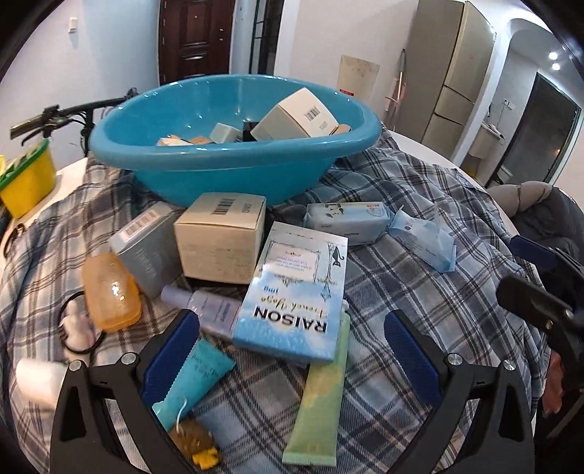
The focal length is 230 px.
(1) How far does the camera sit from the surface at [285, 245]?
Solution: 14.7 centimeters
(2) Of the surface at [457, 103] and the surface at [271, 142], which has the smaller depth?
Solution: The surface at [271, 142]
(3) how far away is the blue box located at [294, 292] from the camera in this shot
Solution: 12.7 centimeters
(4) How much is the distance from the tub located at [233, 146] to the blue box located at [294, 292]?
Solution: 9.2 centimeters
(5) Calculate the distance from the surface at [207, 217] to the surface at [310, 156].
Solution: 7.4 centimeters
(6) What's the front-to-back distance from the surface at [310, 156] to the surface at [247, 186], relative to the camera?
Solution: 3.4 centimeters
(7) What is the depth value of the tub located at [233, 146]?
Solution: 11.8 centimeters
